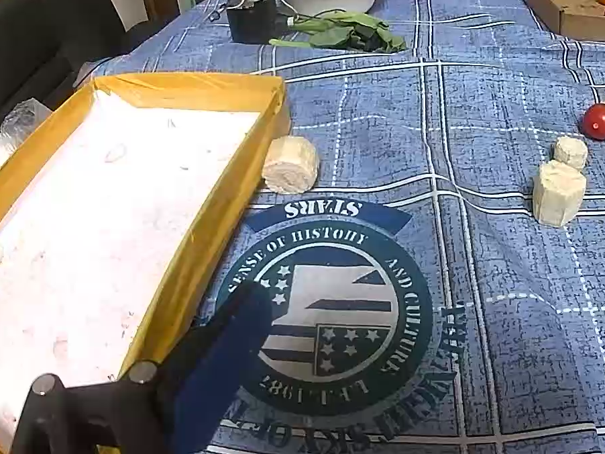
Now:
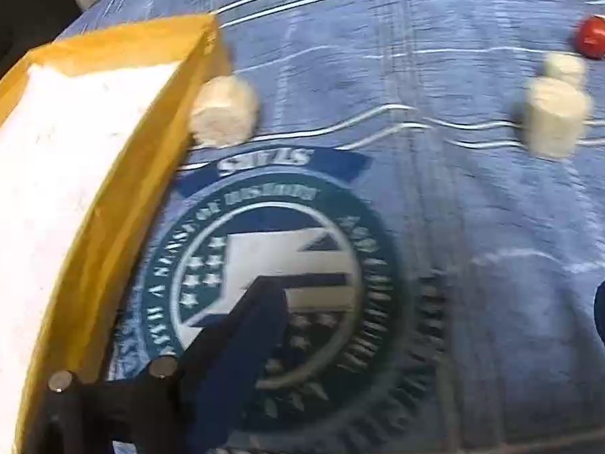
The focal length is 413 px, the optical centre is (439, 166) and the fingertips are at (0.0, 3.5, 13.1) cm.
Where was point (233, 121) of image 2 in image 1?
[300, 175]
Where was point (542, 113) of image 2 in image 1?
[548, 191]
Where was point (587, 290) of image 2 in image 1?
[571, 327]
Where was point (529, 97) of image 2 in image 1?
[539, 177]
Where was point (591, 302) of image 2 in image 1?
[573, 335]
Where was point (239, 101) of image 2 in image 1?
[306, 160]
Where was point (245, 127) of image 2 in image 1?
[309, 181]
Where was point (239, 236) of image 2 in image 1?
[302, 267]
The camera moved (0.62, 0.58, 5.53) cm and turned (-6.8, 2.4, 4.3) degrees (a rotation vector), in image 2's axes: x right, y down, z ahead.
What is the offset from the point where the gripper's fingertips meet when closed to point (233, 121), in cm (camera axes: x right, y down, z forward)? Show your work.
Same point in image 1: (300, 175)
Lens distortion: too large to triangulate
Estimated depth: about 19.0 cm
Right of the camera: about -10.4 cm
Down from the camera: about -2.3 cm
Offset = (right, down, depth) - fingertips = (-10.4, -2.3, 19.0) - (0.0, 3.5, 13.1) = (-10.4, -5.8, 5.9) cm
If I closed now, would that point be between the fingertips? no
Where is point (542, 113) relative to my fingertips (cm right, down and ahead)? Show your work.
Same point in image 1: (548, 191)
Lens distortion: too large to triangulate
Estimated depth: about 18.0 cm
Right of the camera: about 4.7 cm
Down from the camera: about -2.4 cm
Offset = (right, down, depth) - fingertips = (4.7, -2.4, 18.0) - (0.0, 3.5, 13.1) = (4.7, -5.9, 4.9) cm
If I closed now, would that point be between the fingertips? no
